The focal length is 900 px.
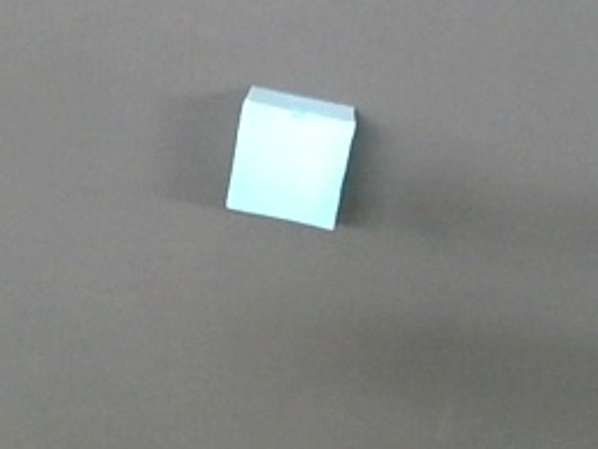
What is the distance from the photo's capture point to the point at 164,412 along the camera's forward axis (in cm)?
58.6

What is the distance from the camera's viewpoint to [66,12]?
51.9 centimetres

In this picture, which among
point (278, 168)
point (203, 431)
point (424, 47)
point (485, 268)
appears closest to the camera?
point (278, 168)

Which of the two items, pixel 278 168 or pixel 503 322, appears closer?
pixel 278 168

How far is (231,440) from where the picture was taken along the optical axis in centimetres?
58.9

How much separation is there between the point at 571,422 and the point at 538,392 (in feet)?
0.101

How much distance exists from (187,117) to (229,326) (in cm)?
13.3

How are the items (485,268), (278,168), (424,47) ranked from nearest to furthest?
(278,168) → (424,47) → (485,268)

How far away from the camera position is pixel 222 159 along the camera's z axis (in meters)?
0.538

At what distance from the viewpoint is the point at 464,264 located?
1.796 ft

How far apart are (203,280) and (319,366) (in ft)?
0.300

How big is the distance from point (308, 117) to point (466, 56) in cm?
11.2

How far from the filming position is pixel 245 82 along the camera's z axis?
525 mm

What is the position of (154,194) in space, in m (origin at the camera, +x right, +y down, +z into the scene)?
(-0.087, -0.018, 0.546)

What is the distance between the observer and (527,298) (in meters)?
0.551

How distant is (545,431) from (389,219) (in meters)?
0.174

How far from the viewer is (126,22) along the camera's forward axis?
1.701ft

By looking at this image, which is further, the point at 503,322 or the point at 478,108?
the point at 503,322

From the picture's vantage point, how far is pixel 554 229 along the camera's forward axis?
538mm

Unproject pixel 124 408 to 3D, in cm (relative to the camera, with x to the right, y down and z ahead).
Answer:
(-11.3, 11.9, 58.7)

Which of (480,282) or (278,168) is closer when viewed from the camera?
(278,168)

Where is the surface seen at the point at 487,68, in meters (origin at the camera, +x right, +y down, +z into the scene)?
(0.108, -0.090, 0.515)

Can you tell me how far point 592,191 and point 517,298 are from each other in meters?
0.079
